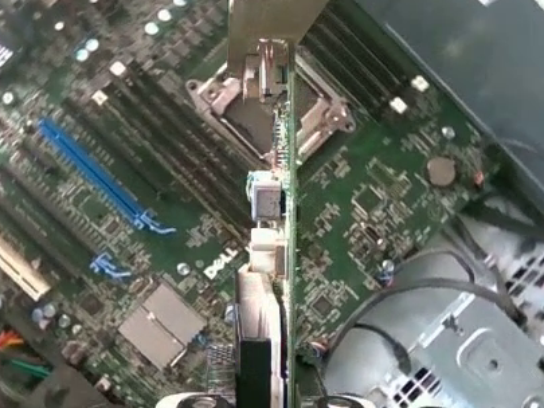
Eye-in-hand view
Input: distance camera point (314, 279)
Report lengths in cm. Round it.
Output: 37
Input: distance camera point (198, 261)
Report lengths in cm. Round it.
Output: 36
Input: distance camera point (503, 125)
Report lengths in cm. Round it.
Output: 35
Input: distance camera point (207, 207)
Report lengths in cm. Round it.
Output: 34
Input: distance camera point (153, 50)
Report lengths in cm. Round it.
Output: 35
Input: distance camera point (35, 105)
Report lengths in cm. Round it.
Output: 35
